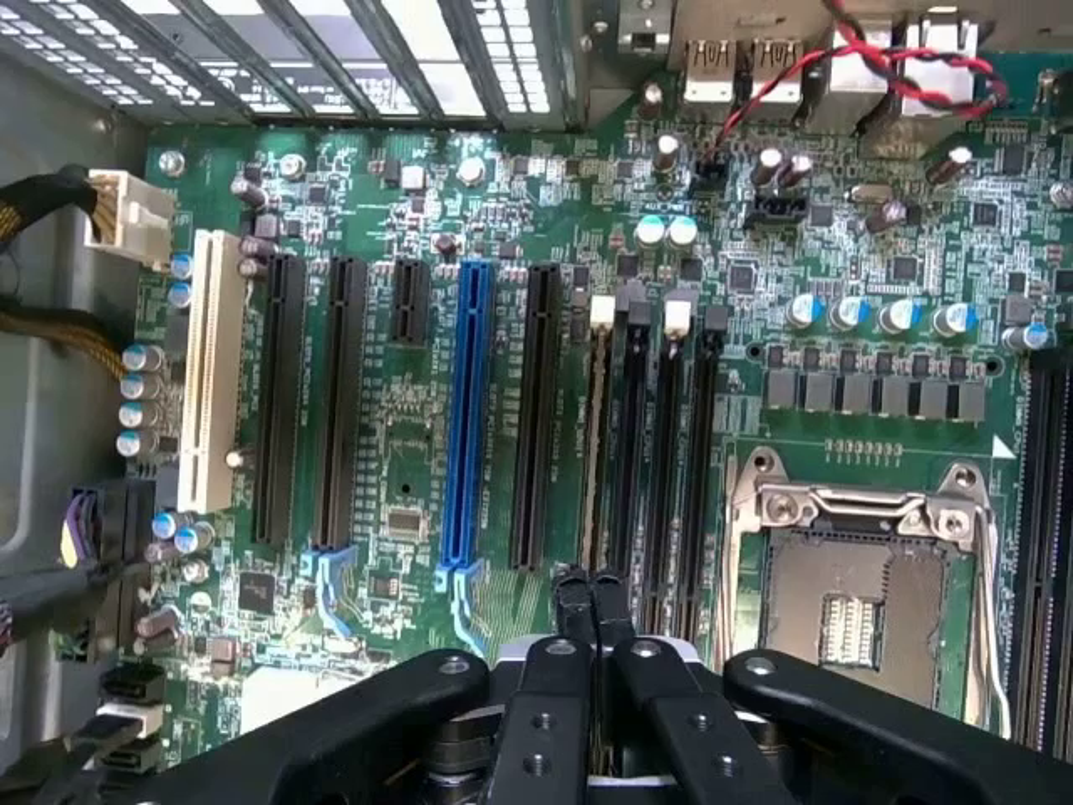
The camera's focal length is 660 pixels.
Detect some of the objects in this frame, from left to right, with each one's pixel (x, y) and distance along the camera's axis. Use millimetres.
- silver capacitor: [131, 443], 209 mm
- silver capacitor: [133, 415], 209 mm
- silver capacitor: [134, 386], 209 mm
- silver capacitor: [136, 358], 209 mm
- white power connector: [143, 233], 203 mm
- white PCI slot: [210, 406], 200 mm
- silver capacitor: [247, 192], 203 mm
- black RAM slot: [284, 334], 206 mm
- black RAM slot: [336, 482], 203 mm
- black RAM slot: [411, 275], 198 mm
- blue expansion slot: [476, 277], 199 mm
- black RAM slot: [544, 299], 195 mm
- black expansion slot: [631, 430], 197 mm
- black RAM slot: [659, 505], 196 mm
- black expansion slot: [710, 344], 183 mm
- silver capacitor: [770, 160], 184 mm
- green motherboard: [824, 383], 188 mm
- silver capacitor: [891, 213], 181 mm
- black expansion slot: [1040, 673], 184 mm

